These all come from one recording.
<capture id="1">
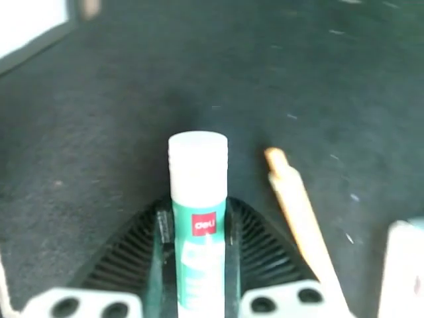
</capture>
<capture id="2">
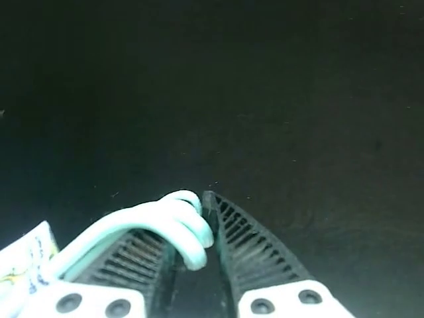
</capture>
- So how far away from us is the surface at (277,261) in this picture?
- Close to 91 millimetres.
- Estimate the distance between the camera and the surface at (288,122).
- Estimated at 338 millimetres.
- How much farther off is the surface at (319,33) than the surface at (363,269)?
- Roughly 52 millimetres farther from the camera.
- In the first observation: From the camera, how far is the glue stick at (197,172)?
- It's 109 millimetres away.
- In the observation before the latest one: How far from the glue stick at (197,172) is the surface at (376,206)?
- Close to 98 millimetres.
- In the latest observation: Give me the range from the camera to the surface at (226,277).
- The camera is 88 millimetres from the surface at (226,277).
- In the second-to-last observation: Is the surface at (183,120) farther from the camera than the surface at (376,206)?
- No
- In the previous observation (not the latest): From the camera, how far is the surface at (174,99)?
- It's 124 millimetres away.
